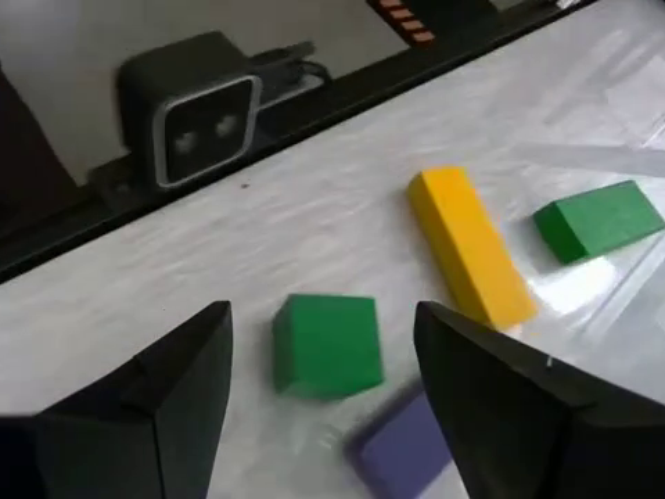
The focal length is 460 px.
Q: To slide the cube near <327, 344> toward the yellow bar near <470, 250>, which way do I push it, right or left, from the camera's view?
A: right
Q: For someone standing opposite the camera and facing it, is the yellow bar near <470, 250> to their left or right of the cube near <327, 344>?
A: left
